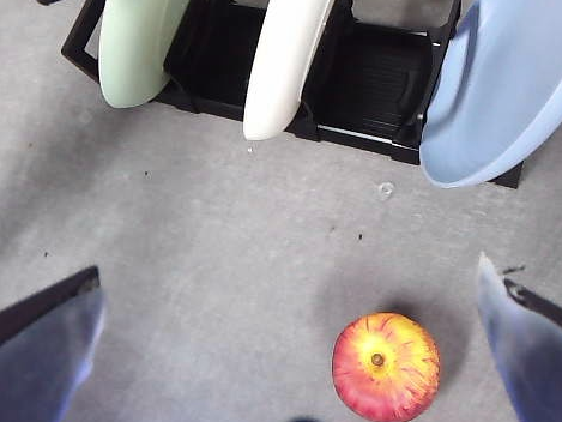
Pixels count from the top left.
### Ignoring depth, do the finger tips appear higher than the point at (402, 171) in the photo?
no

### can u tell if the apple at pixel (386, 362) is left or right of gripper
right

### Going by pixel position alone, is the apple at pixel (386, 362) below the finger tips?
yes

